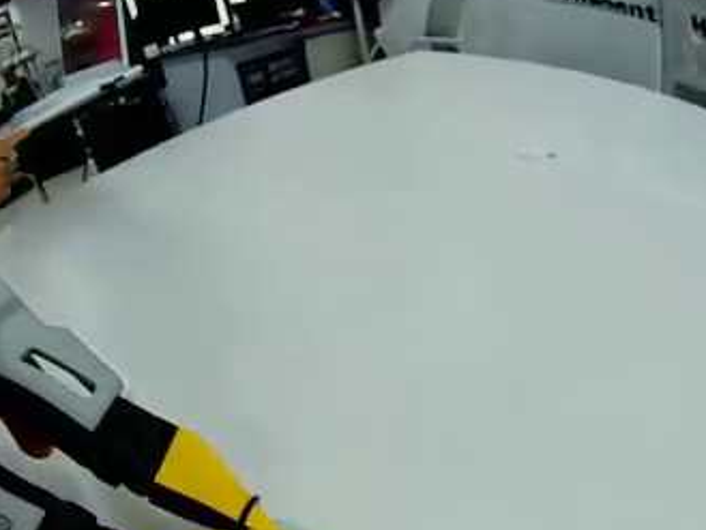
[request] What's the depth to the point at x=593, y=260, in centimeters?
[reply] 27.7 cm.
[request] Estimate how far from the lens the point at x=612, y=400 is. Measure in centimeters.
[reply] 19.0 cm.
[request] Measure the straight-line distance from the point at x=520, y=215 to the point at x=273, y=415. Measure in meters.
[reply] 0.231 m.
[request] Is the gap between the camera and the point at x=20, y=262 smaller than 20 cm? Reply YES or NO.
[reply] NO.
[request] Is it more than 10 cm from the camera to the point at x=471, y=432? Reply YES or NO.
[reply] YES.
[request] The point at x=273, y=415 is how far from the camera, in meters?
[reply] 0.198 m.
